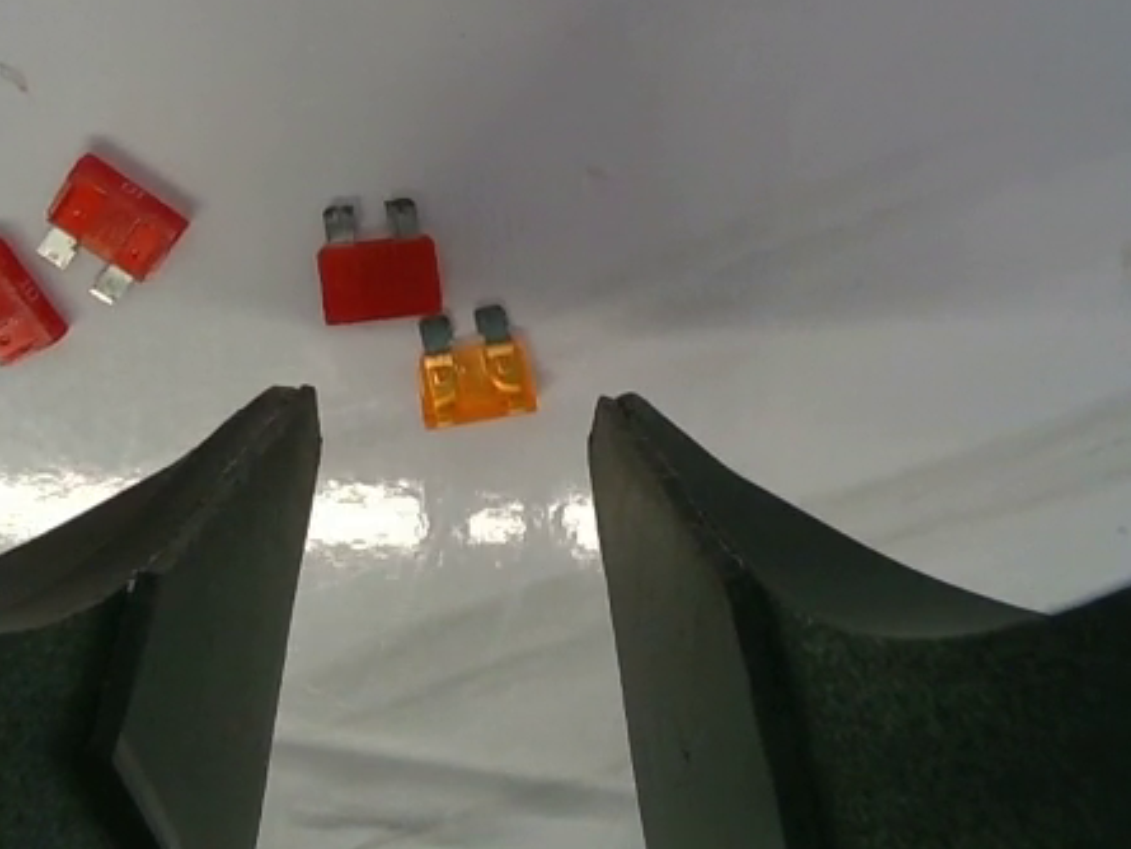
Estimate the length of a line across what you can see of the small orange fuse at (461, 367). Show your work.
Actual span ≈ 1.8 cm
Endpoints: (420, 374), (528, 356)
Span in pixels = √((528 − 420)² + (374 − 356)²) = 109 px
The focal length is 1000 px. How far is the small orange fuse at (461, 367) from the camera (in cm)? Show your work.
Depth = focal length × actual span ÷ span in pixels = 1000 × 1.8 ÷ 109 = 16.5 cm
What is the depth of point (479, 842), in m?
0.202
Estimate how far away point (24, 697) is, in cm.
5.1
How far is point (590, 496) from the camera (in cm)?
17.4
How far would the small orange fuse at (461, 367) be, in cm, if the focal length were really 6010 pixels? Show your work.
Depth = focal length × actual span ÷ span in pixels = 6010 × 1.8 ÷ 109 = 99.2 cm
